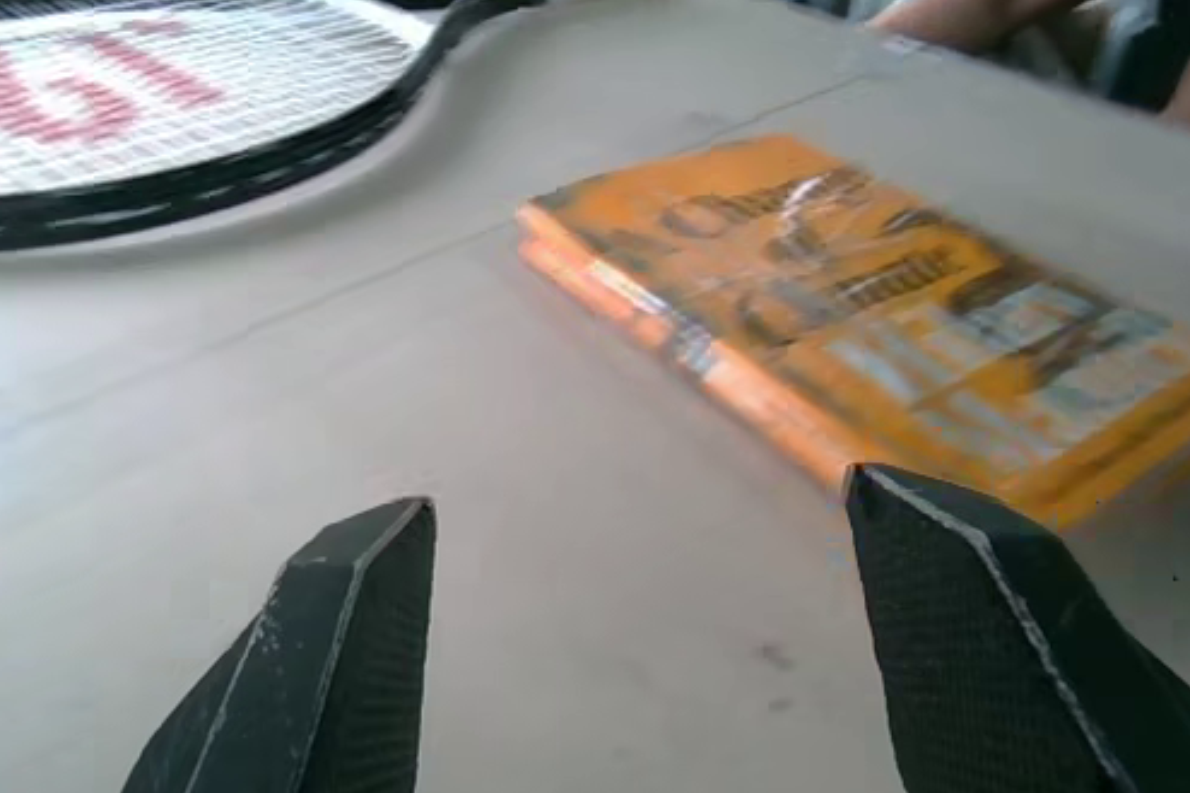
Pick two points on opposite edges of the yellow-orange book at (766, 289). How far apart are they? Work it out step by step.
Real span ~ 21.7 cm
Edges: (559, 188), (1150, 477)
Span in the image = sqrt((1150 - 559)**2 + (477 - 188)**2) = 658 px
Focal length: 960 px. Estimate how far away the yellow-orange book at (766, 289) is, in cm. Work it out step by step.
Distance from the camera = focal length * real span / span in the image = 960 * 21.7 / 658 = 31.7 cm
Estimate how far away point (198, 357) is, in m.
0.306
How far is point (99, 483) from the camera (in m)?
0.258
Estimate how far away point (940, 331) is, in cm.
29.6
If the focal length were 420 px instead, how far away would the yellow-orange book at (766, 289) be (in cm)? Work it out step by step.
Distance from the camera = focal length * real span / span in the image = 420 * 21.7 / 658 = 13.9 cm
